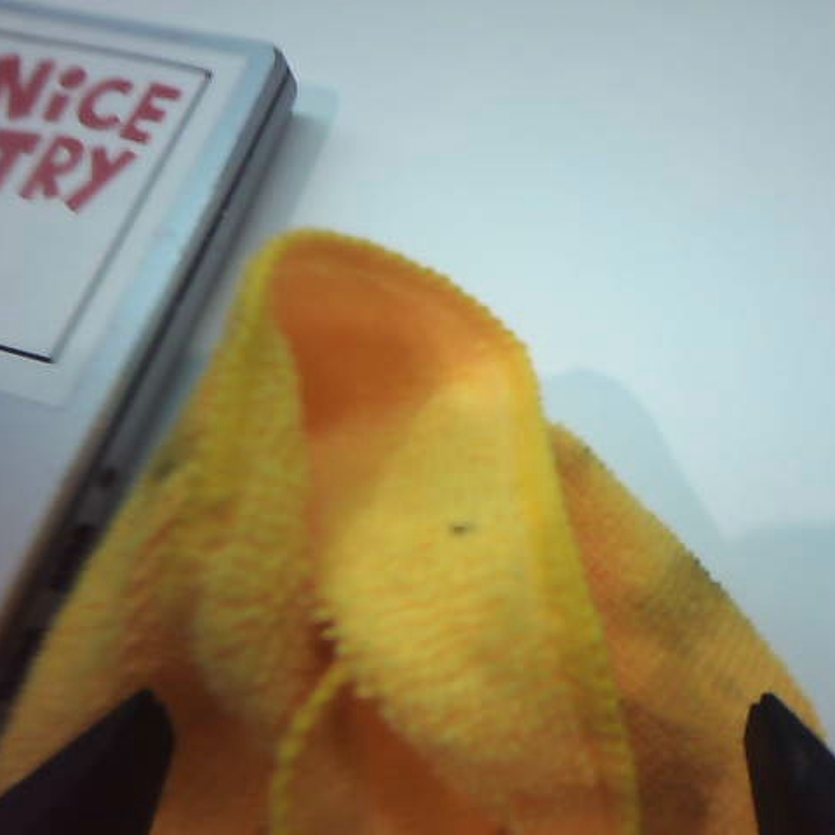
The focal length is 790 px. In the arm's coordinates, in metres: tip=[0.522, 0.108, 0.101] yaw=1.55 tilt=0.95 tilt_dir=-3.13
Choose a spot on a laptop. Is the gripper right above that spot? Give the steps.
Laptop: pixel (124, 134)
Going straight down, the gripper lands at: (459, 722)
Gap right in the picture ≈ -0.091 m
Gap up in the picture ≈ 0.125 m
Picture right, in the arm's axes = (cos(yaw), sin(yaw)) = (cos(1.55), sin(1.55)) = (0.021, 1.000)
Picture up, in the arm's axes = (-sin(yaw), cos(yaw)) = (-1.000, 0.021)
Move = gap right × picture right + gap up × picture up = -0.091 × (0.021, 1.000) + 0.125 × (-1.000, 0.021) = (-0.127, -0.088) m
New position = tip + move = (0.522, 0.108) + (-0.127, -0.088) = (0.395, 0.020) m
Distance to move = √((-0.127)² + (-0.088)²) = 0.155 m
Lined up (within 0.02 m)? 0.155 ≥ 0.02, so no
